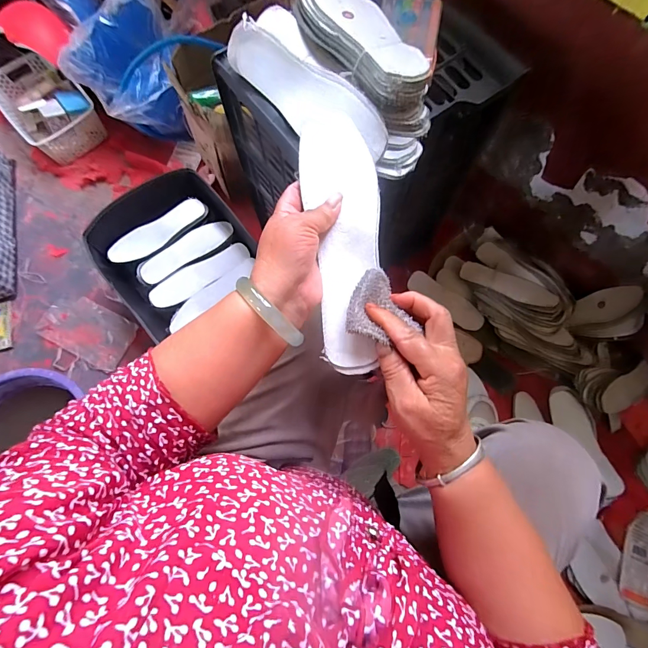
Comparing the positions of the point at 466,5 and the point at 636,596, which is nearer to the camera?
the point at 466,5

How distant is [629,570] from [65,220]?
1566mm

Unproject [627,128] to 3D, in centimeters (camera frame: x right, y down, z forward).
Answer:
(47.4, -30.4, 55.9)

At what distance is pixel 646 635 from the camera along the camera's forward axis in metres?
0.659

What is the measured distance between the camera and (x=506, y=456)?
360mm

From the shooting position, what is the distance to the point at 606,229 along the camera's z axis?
692 millimetres

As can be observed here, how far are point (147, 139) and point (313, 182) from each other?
3.166 feet

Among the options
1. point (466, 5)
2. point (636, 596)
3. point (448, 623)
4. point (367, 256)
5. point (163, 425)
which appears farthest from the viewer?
point (636, 596)

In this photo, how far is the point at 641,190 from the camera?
60.2 centimetres

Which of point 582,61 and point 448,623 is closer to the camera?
point 448,623

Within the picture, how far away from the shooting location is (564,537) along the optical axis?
0.323 m

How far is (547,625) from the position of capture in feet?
0.808

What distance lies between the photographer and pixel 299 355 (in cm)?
39.9

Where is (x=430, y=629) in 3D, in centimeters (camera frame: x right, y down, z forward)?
(6.6, 18.9, 21.1)

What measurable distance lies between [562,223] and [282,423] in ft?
2.410

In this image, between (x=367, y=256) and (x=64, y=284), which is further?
(x=64, y=284)

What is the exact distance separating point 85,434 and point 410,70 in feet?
1.504

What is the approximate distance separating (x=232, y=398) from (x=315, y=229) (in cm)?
16.0

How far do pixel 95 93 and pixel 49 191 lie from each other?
29.8 cm

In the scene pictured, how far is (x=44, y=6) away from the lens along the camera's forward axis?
0.938 m

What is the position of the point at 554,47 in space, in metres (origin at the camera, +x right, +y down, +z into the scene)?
(0.357, -0.425, 0.559)

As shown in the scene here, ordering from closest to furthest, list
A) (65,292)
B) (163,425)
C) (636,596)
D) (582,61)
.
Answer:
(163,425) → (582,61) → (636,596) → (65,292)

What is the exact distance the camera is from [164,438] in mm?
276
